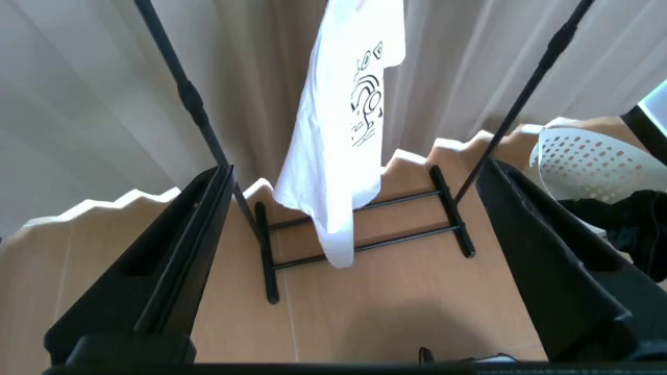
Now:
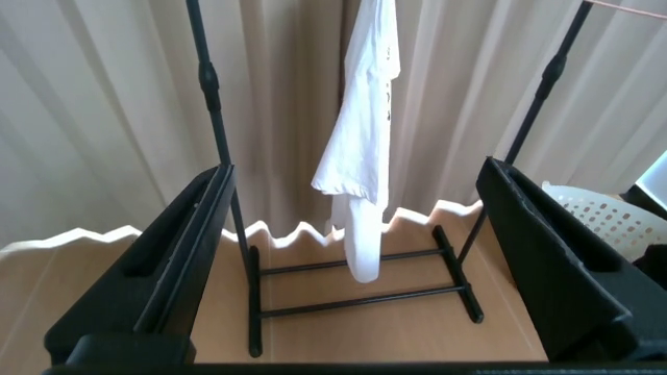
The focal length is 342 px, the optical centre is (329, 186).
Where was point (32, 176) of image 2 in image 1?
[30, 165]
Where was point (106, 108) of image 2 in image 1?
[86, 100]
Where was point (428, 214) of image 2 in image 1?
[426, 155]
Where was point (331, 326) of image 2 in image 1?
[339, 272]
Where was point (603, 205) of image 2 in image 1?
[599, 143]
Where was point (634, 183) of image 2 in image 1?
[635, 104]
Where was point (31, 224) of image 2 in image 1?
[43, 203]
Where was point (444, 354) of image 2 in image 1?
[439, 289]
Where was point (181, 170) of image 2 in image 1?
[176, 145]
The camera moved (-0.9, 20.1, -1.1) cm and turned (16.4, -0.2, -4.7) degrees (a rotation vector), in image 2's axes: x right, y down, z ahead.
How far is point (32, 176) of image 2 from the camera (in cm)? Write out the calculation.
In image 1: (30, 165)
Lens distortion: small
With the camera's turn undone = (30, 165) rotated by (-16.4, 0.2, 4.7) degrees = (27, 239)
Parallax in y = 239 - 176 = 63 px
Pixels from centre = 239 - 186 = 53 px
Depth = (focal length * move down - pixels from centre * move ahead) / parallax = (342 * 20.1 - 53 * (-1.1)) / 63 = (6874.2 - (-58.3)) / 63 = 6932.5 / 63 = 110.0 cm
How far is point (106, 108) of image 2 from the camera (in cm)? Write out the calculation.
In image 1: (86, 100)
Lens distortion: small
With the camera's turn undone = (86, 100) rotated by (-16.4, 0.2, 4.7) degrees = (100, 181)
Parallax in y = 181 - 108 = 73 px
Pixels from centre = 181 - 186 = -5 px
Depth = (focal length * move down - pixels from centre * move ahead) / parallax = (342 * 20.1 - (-5) * (-1.1)) / 73 = (6874.2 - 5.5) / 73 = 6868.7 / 73 = 94.1 cm
